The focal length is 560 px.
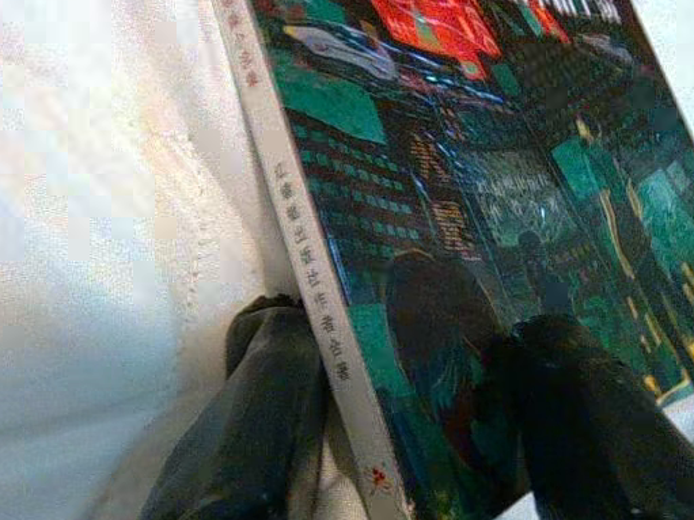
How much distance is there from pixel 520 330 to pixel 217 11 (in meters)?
0.076

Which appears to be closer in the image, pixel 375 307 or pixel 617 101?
pixel 375 307

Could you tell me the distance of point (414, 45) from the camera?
120 mm

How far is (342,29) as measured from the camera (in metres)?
0.105

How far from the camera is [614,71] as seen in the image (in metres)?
0.164

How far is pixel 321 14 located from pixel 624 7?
127 millimetres

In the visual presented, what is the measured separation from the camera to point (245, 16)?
0.095m

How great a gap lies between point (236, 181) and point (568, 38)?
0.114 metres

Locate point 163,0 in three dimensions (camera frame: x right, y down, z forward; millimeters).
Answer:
(-30, -43, 95)

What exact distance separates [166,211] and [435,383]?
0.165 ft

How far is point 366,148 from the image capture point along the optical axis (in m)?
0.098

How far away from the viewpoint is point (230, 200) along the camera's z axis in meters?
0.094

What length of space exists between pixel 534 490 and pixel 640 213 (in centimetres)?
9.3

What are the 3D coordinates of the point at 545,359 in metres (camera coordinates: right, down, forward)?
(0.029, 0.015, 0.080)

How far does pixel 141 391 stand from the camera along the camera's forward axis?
8.3 centimetres

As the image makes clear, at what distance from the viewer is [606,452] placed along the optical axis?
0.061 meters

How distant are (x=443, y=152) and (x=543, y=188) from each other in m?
0.031

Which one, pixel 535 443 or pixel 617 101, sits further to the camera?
pixel 617 101

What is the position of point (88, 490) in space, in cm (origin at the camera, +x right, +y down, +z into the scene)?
(-3.5, 3.2, 7.6)

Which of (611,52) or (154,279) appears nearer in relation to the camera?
(154,279)

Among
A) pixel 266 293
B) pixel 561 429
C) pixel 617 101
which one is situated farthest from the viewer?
pixel 617 101

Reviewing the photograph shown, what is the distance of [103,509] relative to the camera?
3.04 inches

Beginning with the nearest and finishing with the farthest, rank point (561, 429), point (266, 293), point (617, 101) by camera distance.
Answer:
point (561, 429) < point (266, 293) < point (617, 101)
